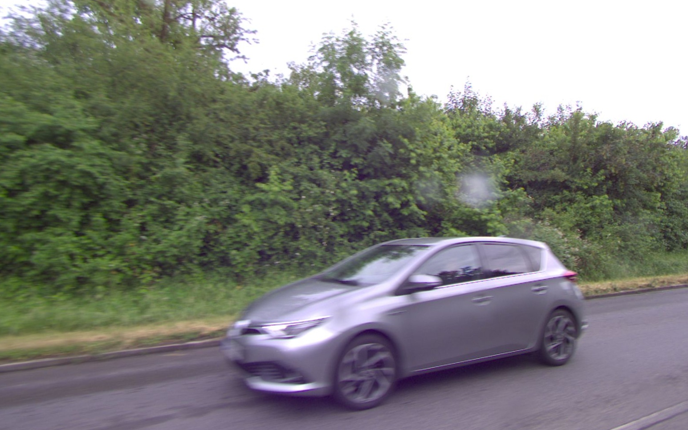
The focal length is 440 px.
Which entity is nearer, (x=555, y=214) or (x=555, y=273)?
(x=555, y=273)

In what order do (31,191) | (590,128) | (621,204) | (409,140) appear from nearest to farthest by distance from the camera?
(31,191), (409,140), (590,128), (621,204)

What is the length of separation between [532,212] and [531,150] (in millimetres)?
3767

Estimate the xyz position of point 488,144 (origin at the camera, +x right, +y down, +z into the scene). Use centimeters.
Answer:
(732, -341, 2225)

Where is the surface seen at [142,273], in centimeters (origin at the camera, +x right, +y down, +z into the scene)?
(-403, 113, 880)

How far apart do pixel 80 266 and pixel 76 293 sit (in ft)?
2.01

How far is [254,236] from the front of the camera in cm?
1015

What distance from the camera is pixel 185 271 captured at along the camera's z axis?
9877 millimetres

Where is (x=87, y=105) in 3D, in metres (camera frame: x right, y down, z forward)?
(-5.65, -2.33, 9.76)

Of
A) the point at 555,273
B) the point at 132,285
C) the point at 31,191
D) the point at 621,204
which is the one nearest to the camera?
the point at 555,273

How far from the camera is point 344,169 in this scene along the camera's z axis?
11681mm

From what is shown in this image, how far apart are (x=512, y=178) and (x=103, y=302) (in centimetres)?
1740

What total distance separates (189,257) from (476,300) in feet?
24.1

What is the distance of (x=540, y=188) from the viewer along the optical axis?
18.6m

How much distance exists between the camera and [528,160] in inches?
760

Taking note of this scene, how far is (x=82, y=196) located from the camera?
893 centimetres

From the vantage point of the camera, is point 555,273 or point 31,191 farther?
point 31,191

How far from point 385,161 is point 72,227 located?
7.78m

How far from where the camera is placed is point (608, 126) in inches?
712

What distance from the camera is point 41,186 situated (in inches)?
325

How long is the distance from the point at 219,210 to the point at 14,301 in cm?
429

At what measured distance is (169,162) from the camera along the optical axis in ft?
33.6
